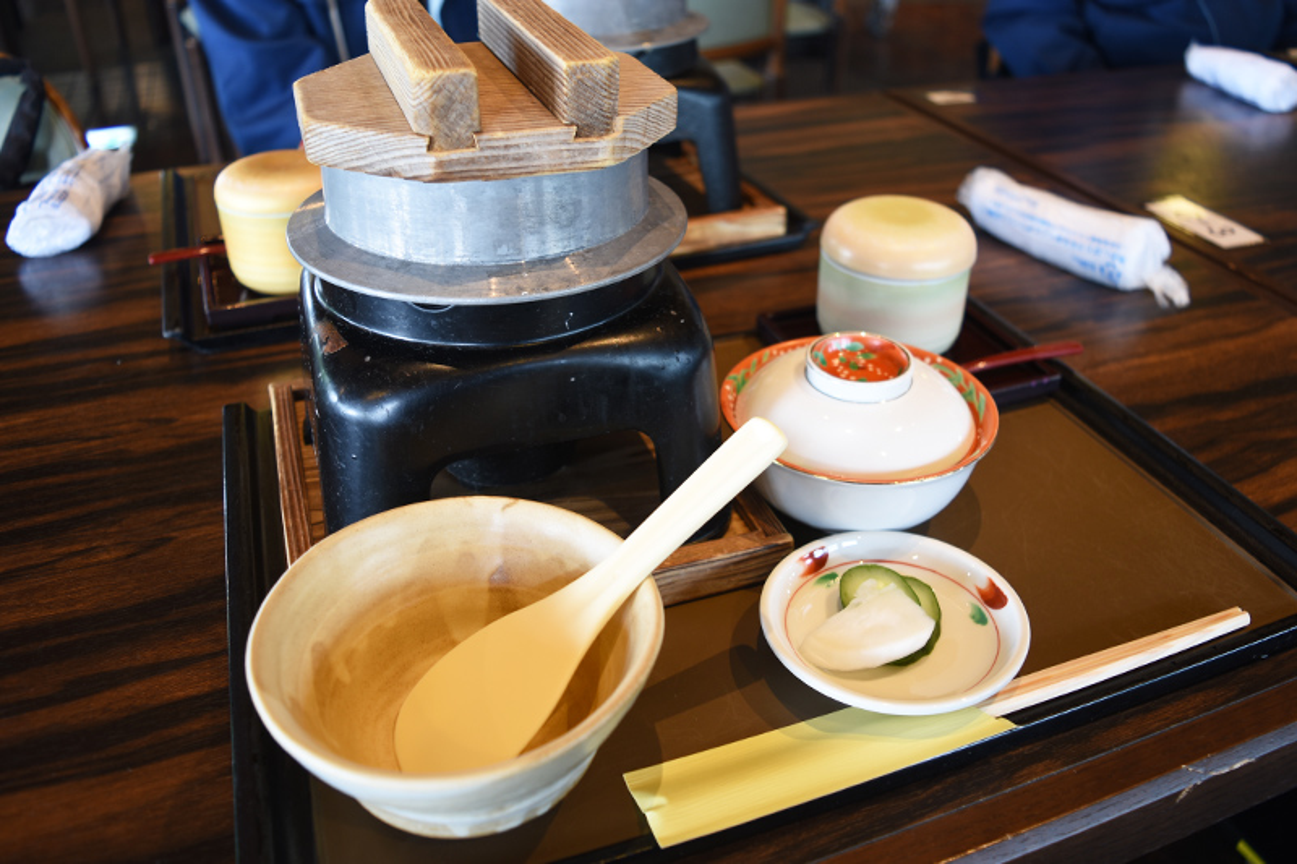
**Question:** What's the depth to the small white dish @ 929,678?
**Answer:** 0.439 meters

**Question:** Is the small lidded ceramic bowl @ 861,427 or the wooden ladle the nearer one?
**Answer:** the wooden ladle

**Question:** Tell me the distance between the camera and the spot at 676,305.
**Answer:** 0.477 meters

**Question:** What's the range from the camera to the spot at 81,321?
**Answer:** 0.671 meters

